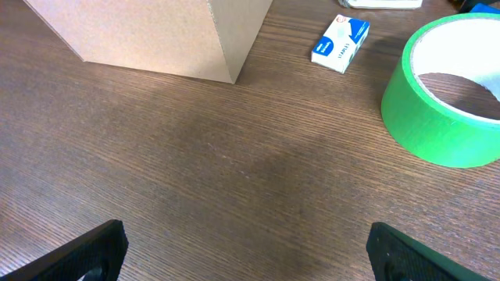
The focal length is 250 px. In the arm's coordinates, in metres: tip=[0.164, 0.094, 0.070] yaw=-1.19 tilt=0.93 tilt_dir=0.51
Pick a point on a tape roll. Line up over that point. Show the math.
Tape roll: pixel (450, 136)
Where the gripper would land: (270, 250)
Offset right in the image: about 0.113 m
Offset up in the image: about 0.058 m
Image right, in the arm's axes = (cos(yaw), sin(yaw)) = (cos(-1.19), sin(-1.19)) = (0.372, -0.928)
Image up, in the arm's axes = (-sin(yaw), cos(yaw)) = (0.928, 0.372)
Move = offset right * image right + offset up * image up = 0.113 * (0.372, -0.928) + 0.058 * (0.928, 0.372) = (0.096, -0.083) m
Goal = tip + move = (0.164, 0.094) + (0.096, -0.083) = (0.260, 0.011) m
Length of the move = sqrt(0.096^2 + (-0.083)^2) = 0.127 m
Lined up already (within 0.02 m)? 0.127 >= 0.02, so no
